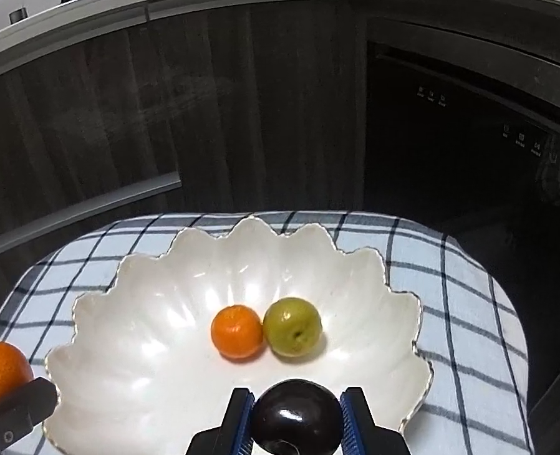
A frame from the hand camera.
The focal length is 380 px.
For the bowl located at (141, 364) and the plum located at (297, 420), whose distance to the camera is larger?

bowl

If I drew a straight line from the plum located at (297, 420) to the bowl located at (141, 364), how long would it be? (in centimetres) Just the number.

24.9

Is point (77, 357) further away from the camera than point (380, 452)? Write 1 for yes and 0 for no.

1

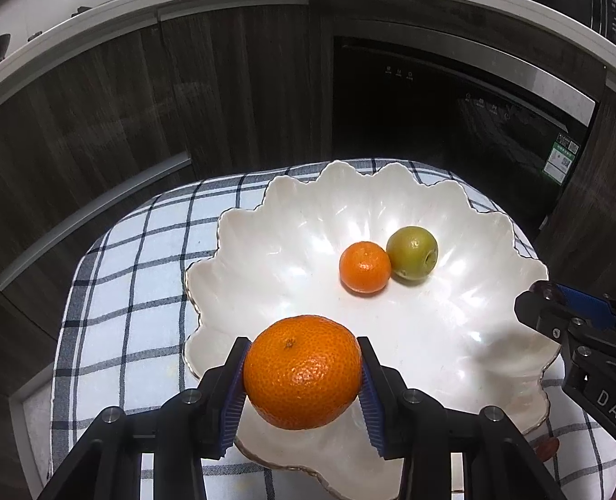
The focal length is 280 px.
For the scalloped white ceramic bowl located at (395, 201) and the large orange mandarin located at (302, 372), whose distance to the camera is larger?

scalloped white ceramic bowl

If I drew a straight line from the scalloped white ceramic bowl located at (395, 201) to the small mandarin located at (364, 267), how long would it be? (in centimetres) Just the number.

9.3

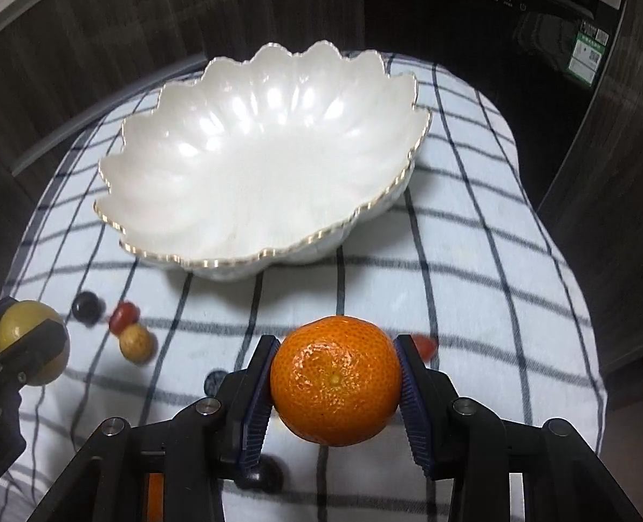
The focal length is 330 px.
For the orange mandarin located at (335, 382) and the cloth located at (492, 314), whose distance to the camera is larger?

cloth

If I drew a straight line from the cloth located at (492, 314) to the bowl located at (254, 162), how long would it be? (in centimetres) Just the number.

24.0

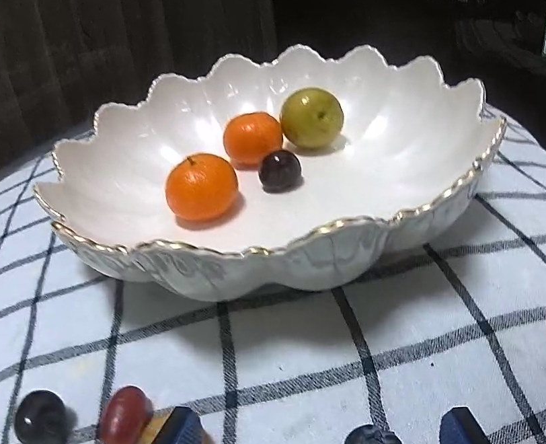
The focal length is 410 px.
For the white scalloped bowl located at (325, 266) and the green fruit located at (312, 116), whose distance to the camera is larger?

green fruit

If I drew a straight line from the red grape located at (124, 419) to the green fruit located at (312, 116), how long would it be? (in centimetres) Just the number.

23.1

